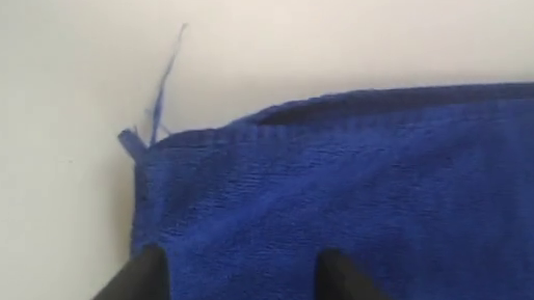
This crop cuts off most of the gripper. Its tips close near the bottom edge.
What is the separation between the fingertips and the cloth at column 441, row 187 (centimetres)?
9.7 centimeters
